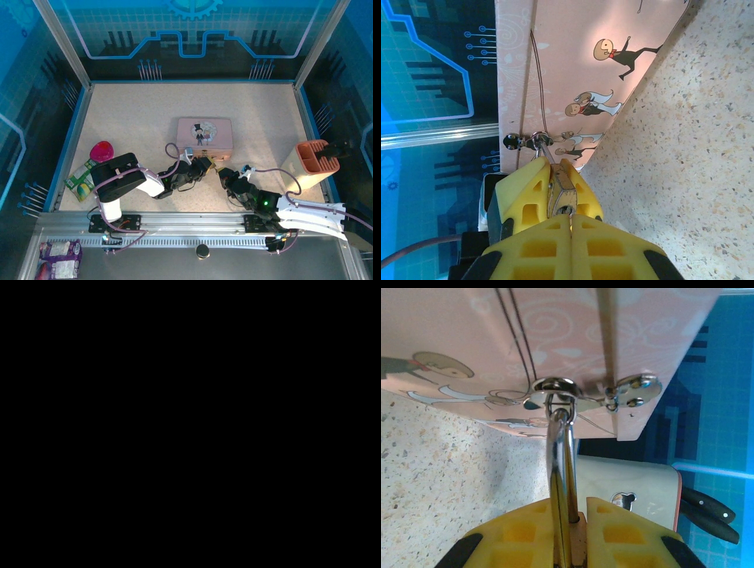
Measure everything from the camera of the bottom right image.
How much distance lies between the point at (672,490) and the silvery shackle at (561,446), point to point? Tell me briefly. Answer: That's roughly 34.6 centimeters.
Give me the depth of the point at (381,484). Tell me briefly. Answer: 10.1 centimeters, roughly.
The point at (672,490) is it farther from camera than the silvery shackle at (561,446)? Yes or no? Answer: yes
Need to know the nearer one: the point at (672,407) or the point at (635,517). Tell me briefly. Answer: That's the point at (635,517).
